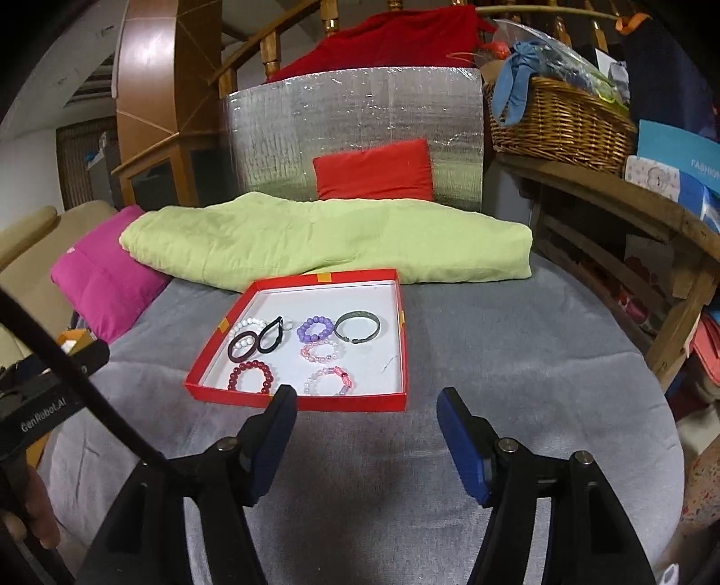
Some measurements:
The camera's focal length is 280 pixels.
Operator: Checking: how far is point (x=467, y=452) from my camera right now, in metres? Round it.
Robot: About 0.08 metres
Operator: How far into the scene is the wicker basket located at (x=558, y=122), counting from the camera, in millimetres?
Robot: About 391 millimetres
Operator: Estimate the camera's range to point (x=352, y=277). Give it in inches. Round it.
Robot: About 19 inches
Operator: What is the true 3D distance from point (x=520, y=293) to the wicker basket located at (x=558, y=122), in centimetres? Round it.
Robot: About 44 centimetres
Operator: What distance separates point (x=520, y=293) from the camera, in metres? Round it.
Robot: About 0.44 metres
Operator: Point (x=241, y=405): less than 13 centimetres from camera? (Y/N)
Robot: N
